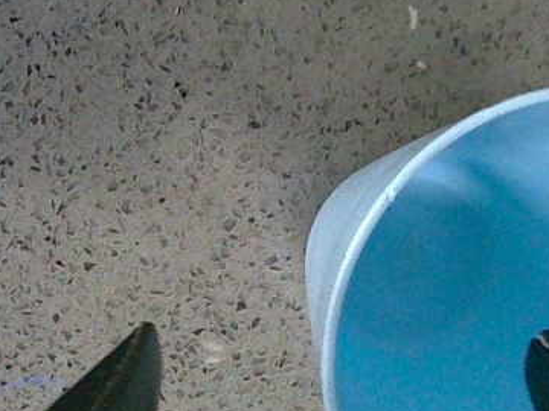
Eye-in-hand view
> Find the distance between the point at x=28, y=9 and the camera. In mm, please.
About 153 mm from the camera.
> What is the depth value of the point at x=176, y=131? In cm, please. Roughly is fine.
The point at x=176, y=131 sits about 16 cm away.
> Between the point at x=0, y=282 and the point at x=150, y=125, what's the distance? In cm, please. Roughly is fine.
Around 6 cm, point to point.
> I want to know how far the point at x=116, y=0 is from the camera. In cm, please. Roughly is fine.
16 cm, roughly.
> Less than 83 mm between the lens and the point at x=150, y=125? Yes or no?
No.
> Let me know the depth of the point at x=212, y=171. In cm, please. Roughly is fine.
Its depth is about 16 cm.
